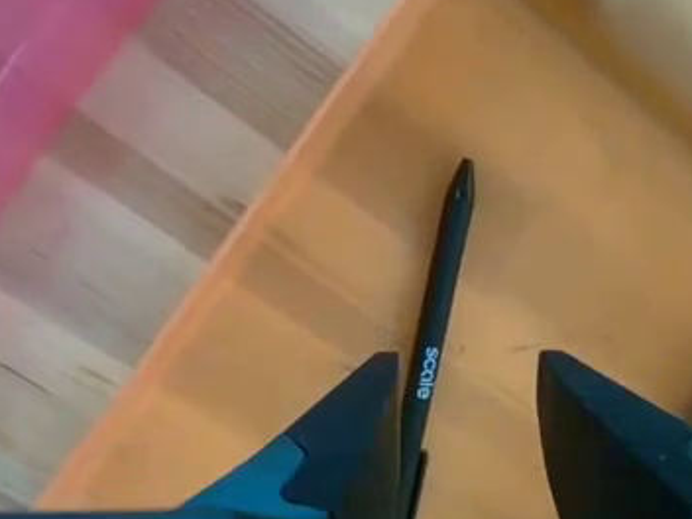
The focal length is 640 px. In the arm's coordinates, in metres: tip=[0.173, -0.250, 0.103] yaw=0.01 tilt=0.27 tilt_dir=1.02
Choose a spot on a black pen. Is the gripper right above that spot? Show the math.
Black pen: pixel (435, 350)
Where the gripper would land: (396, 280)
Offset right in the image ≈ 0.014 m
Offset up in the image ≈ -0.025 m
Image right, in the arm's axes = (cos(yaw), sin(yaw)) = (cos(0.01), sin(0.01)) = (1.000, 0.010)
Image up, in the arm's axes = (-sin(yaw), cos(yaw)) = (-0.010, 1.000)
Move = offset right * image right + offset up * image up = 0.014 * (1.000, 0.010) + (-0.025) * (-0.010, 1.000) = (0.014, -0.025) m
Goal = tip + move = (0.173, -0.250) + (0.014, -0.025) = (0.187, -0.275) m
Length of the move = sqrt(0.014^2 + (-0.025)^2) = 0.029 m
Lined up (within 0.02 m)? 0.029 >= 0.02, so no
